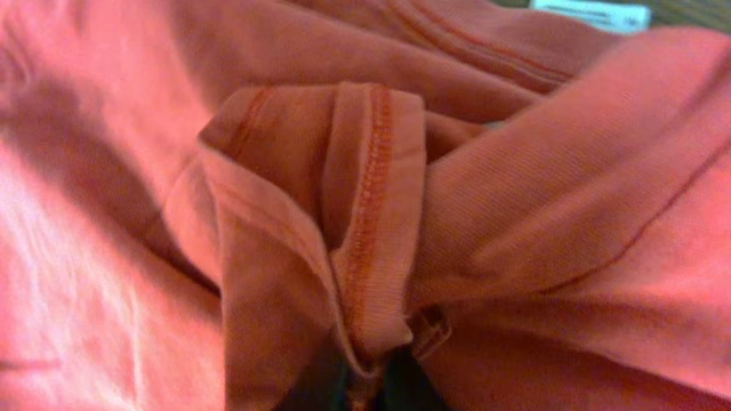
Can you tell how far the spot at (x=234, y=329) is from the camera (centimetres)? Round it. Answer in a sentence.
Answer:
The spot at (x=234, y=329) lies at roughly 10 cm from the camera.
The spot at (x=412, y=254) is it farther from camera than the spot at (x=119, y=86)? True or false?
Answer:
false
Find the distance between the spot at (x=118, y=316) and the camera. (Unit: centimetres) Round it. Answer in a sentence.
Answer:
Along the camera's viewing axis, the spot at (x=118, y=316) is 13 cm out.
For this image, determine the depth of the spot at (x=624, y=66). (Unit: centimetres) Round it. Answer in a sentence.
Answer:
The estimated depth of the spot at (x=624, y=66) from the camera is 9 cm.
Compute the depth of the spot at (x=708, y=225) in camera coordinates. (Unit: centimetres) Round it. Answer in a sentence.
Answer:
The depth of the spot at (x=708, y=225) is 9 cm.
